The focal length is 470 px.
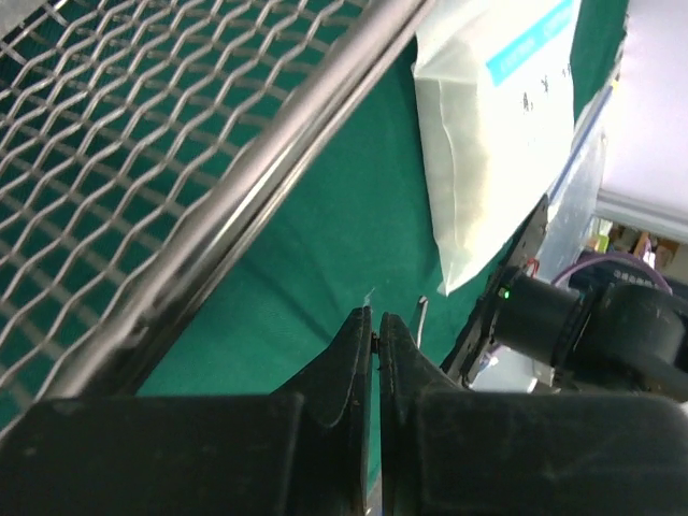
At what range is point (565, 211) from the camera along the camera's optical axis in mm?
500

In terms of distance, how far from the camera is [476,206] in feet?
0.701

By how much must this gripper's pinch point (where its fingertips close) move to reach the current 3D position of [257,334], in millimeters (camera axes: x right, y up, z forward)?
(-40, -8, 18)

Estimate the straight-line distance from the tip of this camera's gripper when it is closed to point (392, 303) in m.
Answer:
0.096

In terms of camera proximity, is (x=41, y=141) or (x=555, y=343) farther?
(x=555, y=343)

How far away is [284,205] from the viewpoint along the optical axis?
15.4cm

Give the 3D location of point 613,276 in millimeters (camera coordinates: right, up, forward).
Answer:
(326, -23, 536)

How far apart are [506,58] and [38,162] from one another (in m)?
0.152

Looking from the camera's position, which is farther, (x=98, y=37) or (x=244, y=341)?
(x=244, y=341)

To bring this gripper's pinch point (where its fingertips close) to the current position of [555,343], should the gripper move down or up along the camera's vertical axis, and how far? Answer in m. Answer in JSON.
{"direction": "down", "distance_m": 0.045}

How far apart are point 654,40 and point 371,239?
0.436m

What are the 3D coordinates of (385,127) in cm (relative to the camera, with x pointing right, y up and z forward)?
(1.7, 5.1, 18.2)

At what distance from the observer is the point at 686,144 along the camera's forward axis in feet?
1.702

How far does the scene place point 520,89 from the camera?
0.567 ft

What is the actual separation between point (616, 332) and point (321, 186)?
0.252 m

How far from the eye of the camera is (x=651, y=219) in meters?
0.629

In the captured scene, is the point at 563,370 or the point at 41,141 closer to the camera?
the point at 41,141

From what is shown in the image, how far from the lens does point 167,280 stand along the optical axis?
48mm

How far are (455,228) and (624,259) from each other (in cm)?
41.1

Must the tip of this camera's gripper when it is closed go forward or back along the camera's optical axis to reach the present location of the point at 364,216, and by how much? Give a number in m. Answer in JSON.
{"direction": "forward", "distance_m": 0.044}

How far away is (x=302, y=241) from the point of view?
0.549 feet

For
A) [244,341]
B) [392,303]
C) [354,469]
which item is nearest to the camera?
[354,469]

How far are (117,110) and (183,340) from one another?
0.086 metres

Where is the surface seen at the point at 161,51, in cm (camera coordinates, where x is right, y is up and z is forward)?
(-2.8, 3.2, 7.3)

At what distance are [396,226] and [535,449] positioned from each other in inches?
7.44

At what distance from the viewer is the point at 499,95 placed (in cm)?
16.7

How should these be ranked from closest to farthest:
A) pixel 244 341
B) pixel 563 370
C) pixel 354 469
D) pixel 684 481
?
pixel 684 481 → pixel 354 469 → pixel 244 341 → pixel 563 370
